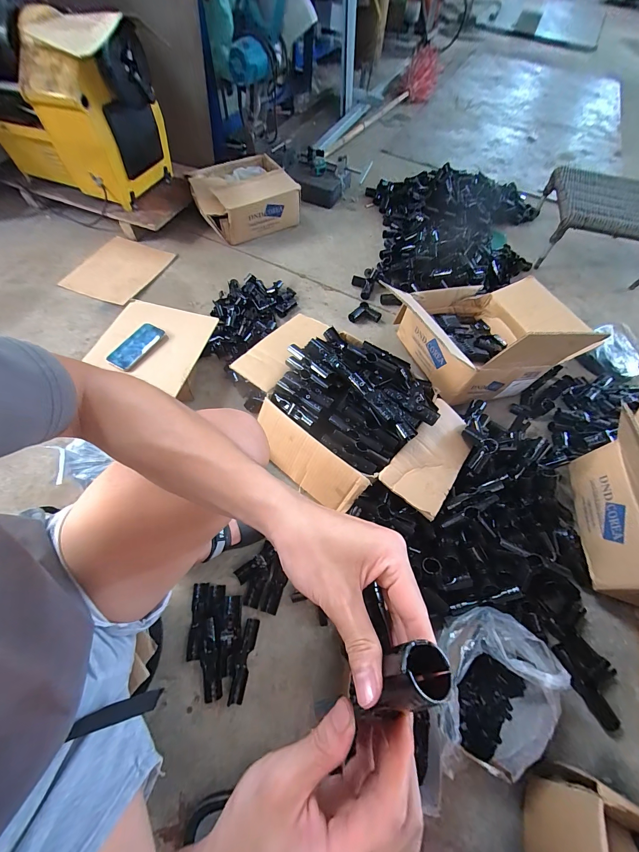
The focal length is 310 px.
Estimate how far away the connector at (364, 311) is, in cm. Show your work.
Endpoints: (348, 315), (381, 314)
Actual size ≈ 11.0 cm
Size in pixels = √((381 − 348)² + (315 − 314)²) = 33 px
Depth = focal length × actual size ÷ size in pixels = 310 × 11.0 ÷ 33 = 103.3 cm
